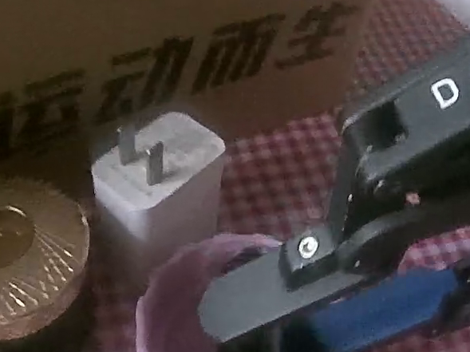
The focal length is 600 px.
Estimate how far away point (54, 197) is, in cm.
18.0
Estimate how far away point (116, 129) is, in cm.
21.2
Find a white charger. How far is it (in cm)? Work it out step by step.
Pixel: (157, 187)
Edges: (103, 228), (222, 140)
Size in pixels = √((222 - 103)² + (228 - 140)²) = 148 px
True size ≈ 4.9 cm
Distance from the camera = focal length · true size / size in pixels = 600 · 4.9 / 148 = 19.9 cm
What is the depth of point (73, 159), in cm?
21.1
